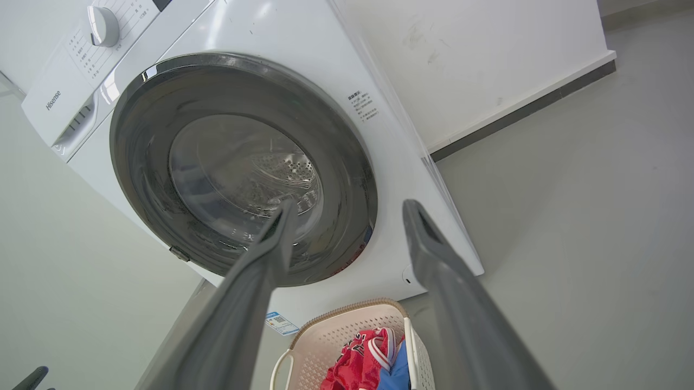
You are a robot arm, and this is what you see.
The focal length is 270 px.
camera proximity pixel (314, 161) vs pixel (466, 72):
Pixel (314, 161).
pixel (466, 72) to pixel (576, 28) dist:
14 inches.
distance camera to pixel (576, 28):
32 inches.
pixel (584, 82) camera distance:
35 inches.
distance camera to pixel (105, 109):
18 inches.
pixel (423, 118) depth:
40 inches.
